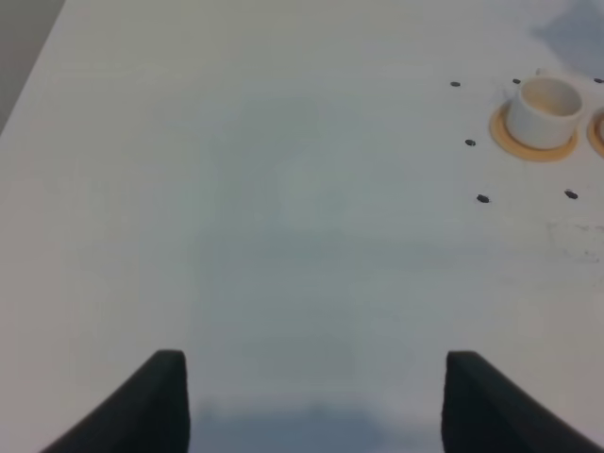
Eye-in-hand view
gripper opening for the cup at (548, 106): 2.0 inches
